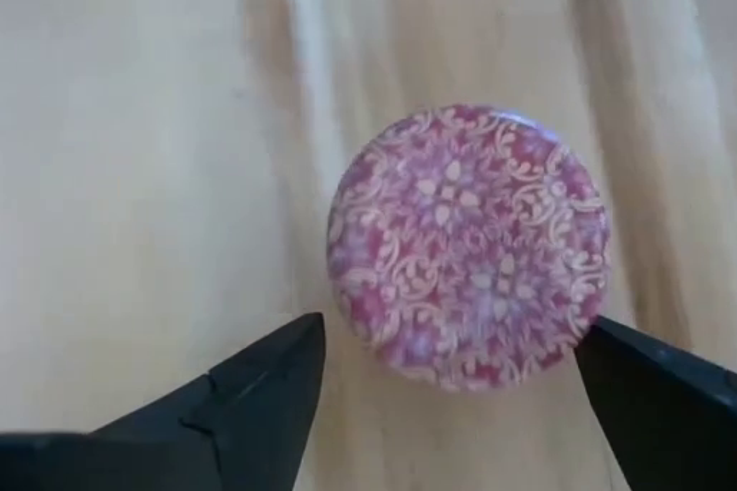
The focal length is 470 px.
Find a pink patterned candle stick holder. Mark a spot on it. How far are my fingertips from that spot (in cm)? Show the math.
Where the fingertips would meet: at (461, 331), depth: about 10.9 cm
Pink patterned candle stick holder: at (467, 246), depth: about 8.8 cm
Forward = object depth - fingertip depth = 8.8 - 10.9 = -2.1 cm
Right of the fingertips: about -0.1 cm
Down from the fingertips: about -2.0 cm
Total distance = sqrt(forward^2 + right^2 + down^2) = sqrt((-2.1)^2 + (-0.1)^2 + (-2.0)^2) = 2.9 cm
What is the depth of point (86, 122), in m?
0.119
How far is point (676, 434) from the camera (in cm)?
7.3
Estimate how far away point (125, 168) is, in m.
0.119
